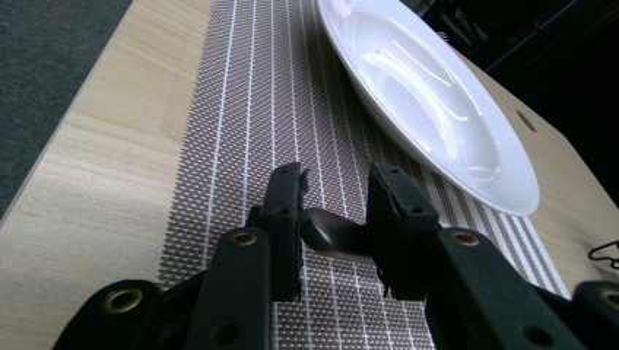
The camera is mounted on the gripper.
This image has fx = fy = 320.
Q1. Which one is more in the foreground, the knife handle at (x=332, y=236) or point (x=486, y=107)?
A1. the knife handle at (x=332, y=236)

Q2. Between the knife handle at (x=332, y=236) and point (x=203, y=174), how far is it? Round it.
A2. 0.05 m

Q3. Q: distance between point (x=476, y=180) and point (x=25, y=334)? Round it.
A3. 0.23 m

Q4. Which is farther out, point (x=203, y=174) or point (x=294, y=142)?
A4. point (x=294, y=142)

